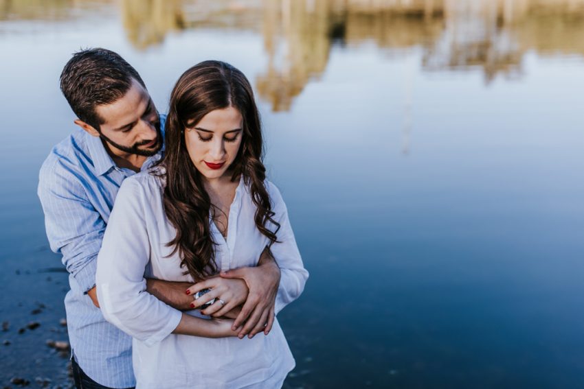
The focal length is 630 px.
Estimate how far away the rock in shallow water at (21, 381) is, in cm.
463.3
